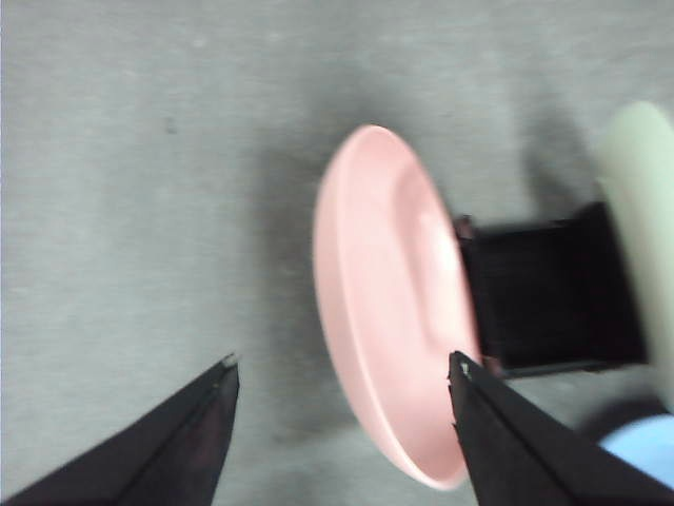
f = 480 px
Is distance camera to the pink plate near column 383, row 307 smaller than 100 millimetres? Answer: No.
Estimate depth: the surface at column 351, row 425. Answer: Approximately 35.0 centimetres.
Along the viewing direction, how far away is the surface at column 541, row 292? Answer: Approximately 37.1 centimetres.
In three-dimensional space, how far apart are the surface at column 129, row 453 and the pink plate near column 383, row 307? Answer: Approximately 23.2 centimetres.
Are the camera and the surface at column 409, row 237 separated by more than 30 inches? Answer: No.
